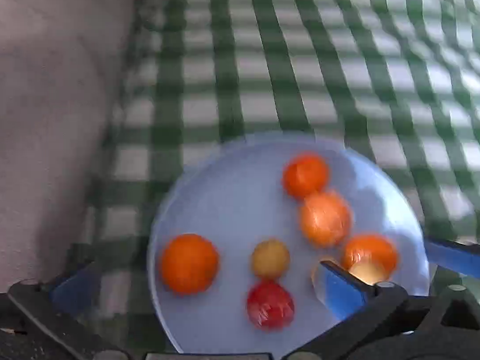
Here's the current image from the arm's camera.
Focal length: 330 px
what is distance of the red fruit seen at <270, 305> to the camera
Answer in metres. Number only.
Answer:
0.184
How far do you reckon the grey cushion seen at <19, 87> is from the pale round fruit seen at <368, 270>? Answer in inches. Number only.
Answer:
9.4
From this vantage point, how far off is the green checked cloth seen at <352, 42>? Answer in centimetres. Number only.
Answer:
35.1
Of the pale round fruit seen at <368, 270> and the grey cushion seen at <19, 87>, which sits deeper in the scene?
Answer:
pale round fruit
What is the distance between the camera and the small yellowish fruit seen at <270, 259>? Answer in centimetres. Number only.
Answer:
20.3
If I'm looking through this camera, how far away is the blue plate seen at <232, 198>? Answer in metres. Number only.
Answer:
0.238
